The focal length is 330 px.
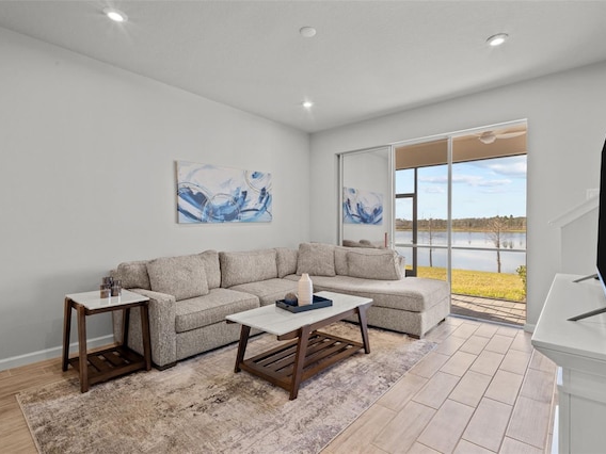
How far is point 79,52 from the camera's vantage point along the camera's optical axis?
3.01 meters

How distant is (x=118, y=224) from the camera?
3.30m

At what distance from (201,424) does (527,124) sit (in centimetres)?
402

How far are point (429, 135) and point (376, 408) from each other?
3334mm

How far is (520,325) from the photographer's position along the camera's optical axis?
11.7 feet

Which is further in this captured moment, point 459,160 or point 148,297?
point 459,160

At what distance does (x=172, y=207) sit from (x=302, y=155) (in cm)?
243

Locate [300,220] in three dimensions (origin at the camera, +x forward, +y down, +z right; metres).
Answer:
(5.35, -0.11, -0.03)

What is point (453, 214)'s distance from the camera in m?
4.07

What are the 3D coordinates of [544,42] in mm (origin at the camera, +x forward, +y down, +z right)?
(2618, -1540, 2013)

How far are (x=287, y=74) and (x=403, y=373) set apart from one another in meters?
2.97

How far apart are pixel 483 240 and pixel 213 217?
3.49m

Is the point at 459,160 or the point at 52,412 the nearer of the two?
the point at 52,412

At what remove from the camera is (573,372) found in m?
0.73

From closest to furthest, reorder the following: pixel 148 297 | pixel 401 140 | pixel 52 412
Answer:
pixel 52 412 < pixel 148 297 < pixel 401 140

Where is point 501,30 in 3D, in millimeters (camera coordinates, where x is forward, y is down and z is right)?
(2477, -1539, 1559)

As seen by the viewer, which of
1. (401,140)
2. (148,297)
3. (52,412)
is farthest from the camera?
(401,140)

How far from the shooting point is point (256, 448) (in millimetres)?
1713

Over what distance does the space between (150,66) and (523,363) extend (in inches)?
168

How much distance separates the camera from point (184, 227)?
3817 mm

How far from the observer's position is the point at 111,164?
128 inches

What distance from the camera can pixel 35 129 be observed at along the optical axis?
2.82 m

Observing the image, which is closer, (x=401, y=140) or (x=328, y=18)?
(x=328, y=18)
